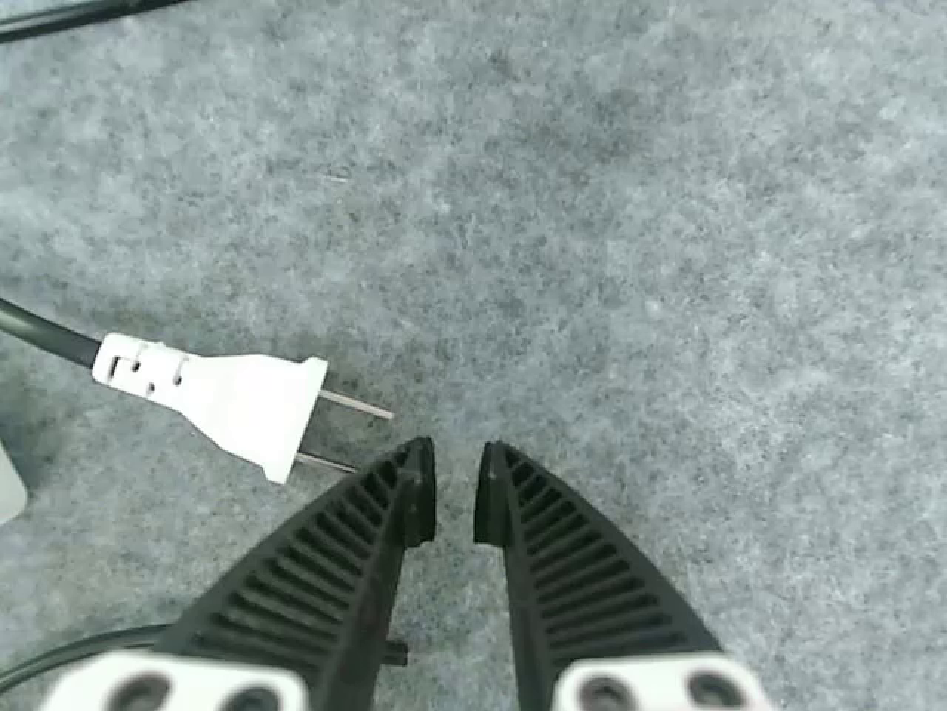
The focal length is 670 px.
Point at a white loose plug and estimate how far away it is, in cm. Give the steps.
Position in the image: (222, 396)
Endpoints: (101, 346), (306, 424)
Size in the image = sqrt((306 - 101)^2 + (424 - 346)^2) = 219 px
Actual size: about 3.8 cm
Depth = focal length * actual size / size in the image = 670 * 3.8 / 219 = 11.6 cm
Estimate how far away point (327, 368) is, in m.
0.137
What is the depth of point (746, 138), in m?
0.149
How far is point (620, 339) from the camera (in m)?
0.143
